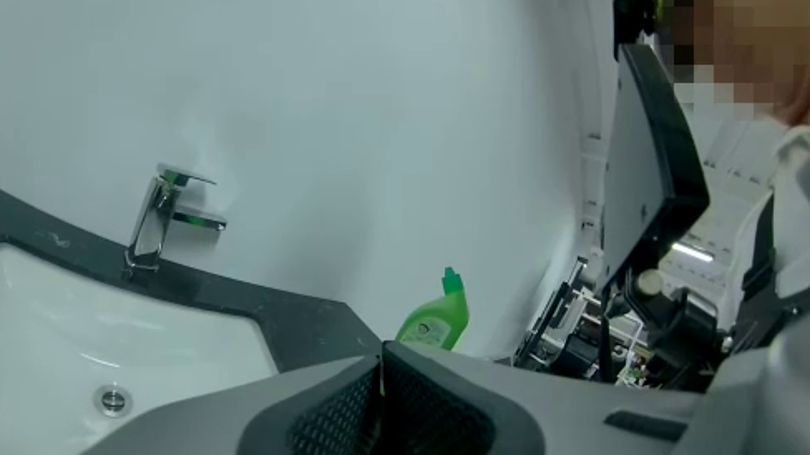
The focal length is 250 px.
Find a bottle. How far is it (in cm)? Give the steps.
Pixel: (437, 322)
Opposite edges: (424, 303), (461, 334)
Size in pixels = √((461 - 424)² + (334 - 303)²) = 48 px
True size ≈ 7.2 cm
Distance = focal length × true size / size in pixels = 250 × 7.2 / 48 = 37.5 cm
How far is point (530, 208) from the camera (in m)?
1.460
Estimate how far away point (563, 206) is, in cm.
212.6
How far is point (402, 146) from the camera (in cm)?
65.9
